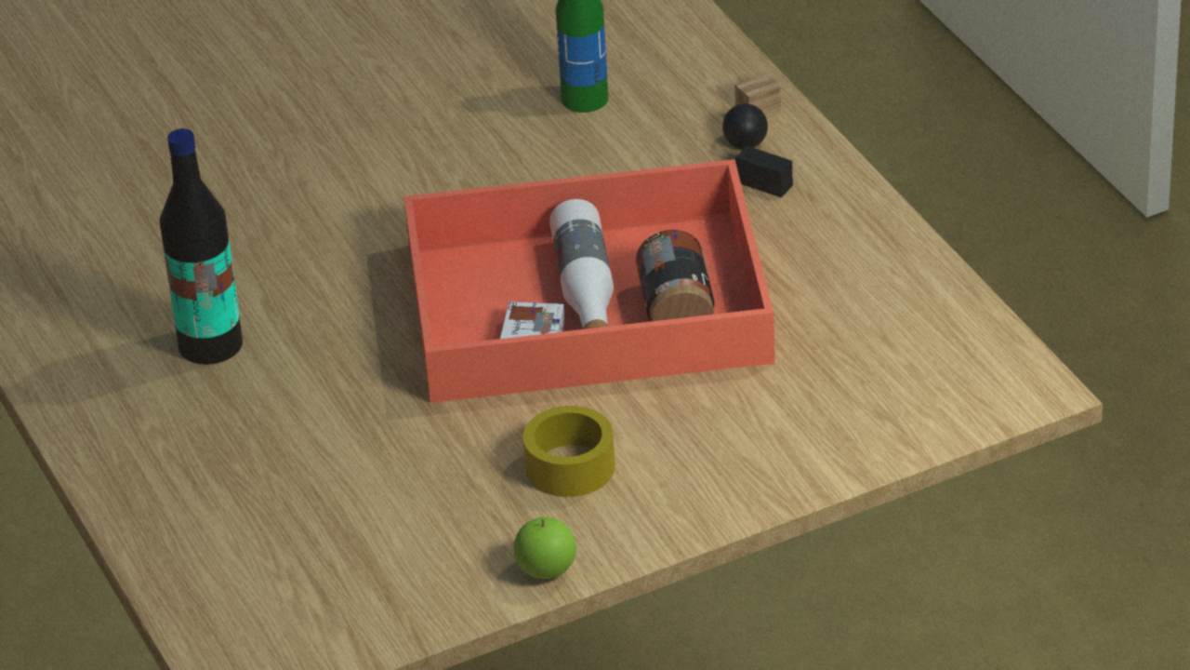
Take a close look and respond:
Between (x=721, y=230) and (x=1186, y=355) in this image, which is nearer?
(x=721, y=230)

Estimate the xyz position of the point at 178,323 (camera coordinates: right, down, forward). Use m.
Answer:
(-0.483, -0.014, 4.380)

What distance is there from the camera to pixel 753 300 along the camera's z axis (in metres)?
4.421

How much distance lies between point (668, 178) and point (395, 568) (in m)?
0.683

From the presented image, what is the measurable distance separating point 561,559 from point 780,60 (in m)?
2.416

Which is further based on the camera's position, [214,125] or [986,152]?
[986,152]

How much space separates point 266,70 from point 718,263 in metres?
0.725

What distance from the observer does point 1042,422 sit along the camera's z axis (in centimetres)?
424.9

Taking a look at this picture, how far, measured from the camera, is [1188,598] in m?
5.271

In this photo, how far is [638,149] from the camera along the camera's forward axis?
469.1 cm

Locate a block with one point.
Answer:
(760, 94)

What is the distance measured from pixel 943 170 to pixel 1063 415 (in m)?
1.854

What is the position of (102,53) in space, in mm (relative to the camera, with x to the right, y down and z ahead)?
(-641, -366, 4913)

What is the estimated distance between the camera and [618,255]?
14.831 ft

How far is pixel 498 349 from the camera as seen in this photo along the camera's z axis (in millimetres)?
4290

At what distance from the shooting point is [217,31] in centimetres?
494.1

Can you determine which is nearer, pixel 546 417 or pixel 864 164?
pixel 546 417

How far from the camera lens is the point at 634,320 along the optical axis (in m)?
4.422
